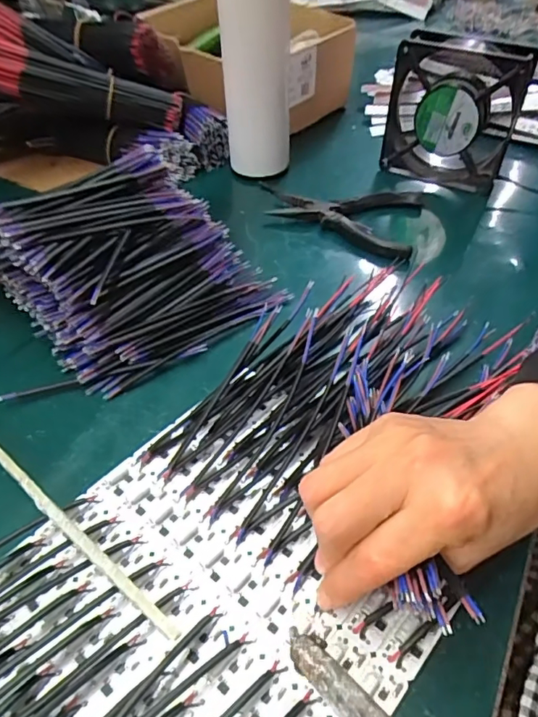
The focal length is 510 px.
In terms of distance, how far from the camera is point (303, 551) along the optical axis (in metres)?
0.263

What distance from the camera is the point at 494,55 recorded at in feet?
1.533

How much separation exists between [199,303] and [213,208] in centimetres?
14.9

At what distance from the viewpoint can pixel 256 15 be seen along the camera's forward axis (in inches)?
19.42

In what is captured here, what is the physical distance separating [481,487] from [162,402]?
0.218m

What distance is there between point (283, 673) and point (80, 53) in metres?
0.591

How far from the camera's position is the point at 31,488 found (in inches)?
10.75

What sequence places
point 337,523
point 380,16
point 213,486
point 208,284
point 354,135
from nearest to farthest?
point 337,523
point 213,486
point 208,284
point 354,135
point 380,16

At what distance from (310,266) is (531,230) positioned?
21.5 cm

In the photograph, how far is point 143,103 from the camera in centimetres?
54.9

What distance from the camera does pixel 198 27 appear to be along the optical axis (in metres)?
0.702

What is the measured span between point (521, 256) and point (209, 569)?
38.8cm

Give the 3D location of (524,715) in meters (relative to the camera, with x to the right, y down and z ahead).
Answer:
(0.140, 0.197, 0.255)

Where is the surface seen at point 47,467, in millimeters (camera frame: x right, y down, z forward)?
(-136, 69, 306)

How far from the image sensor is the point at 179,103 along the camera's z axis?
22.11 inches

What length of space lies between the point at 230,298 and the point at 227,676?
0.272 m

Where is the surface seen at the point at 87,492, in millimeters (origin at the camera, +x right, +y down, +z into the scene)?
(-107, 81, 291)

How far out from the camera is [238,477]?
29.9 cm

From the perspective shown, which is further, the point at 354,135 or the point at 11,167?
the point at 354,135

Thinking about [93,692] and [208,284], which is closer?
[93,692]

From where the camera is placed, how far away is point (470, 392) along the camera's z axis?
32.5 centimetres

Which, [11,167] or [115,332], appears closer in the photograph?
[115,332]

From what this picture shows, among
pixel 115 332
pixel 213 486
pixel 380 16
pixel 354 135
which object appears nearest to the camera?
pixel 213 486
